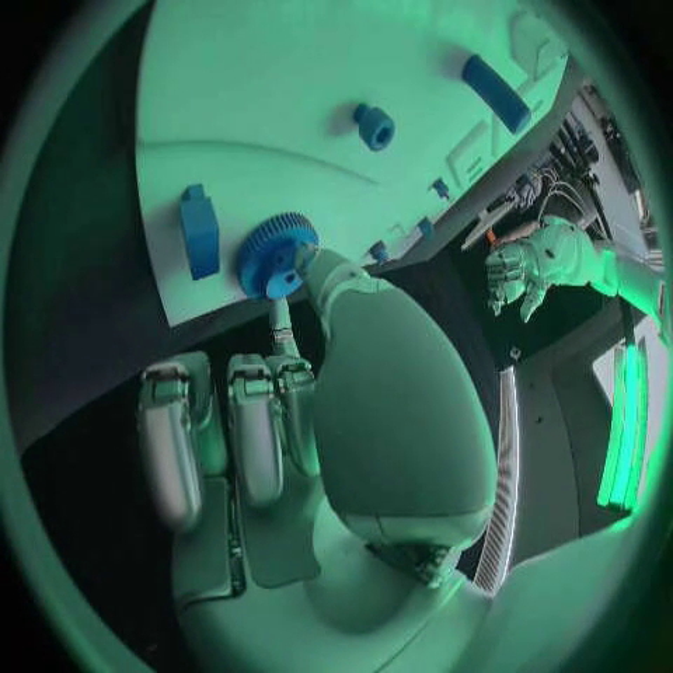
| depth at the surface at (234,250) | 105 mm |
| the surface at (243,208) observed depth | 83 mm |
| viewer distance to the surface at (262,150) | 63 mm |
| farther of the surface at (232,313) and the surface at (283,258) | the surface at (232,313) |
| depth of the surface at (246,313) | 196 mm |
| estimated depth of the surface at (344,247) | 194 mm |
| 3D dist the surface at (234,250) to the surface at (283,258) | 32 mm |
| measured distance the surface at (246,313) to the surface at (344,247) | 122 mm |
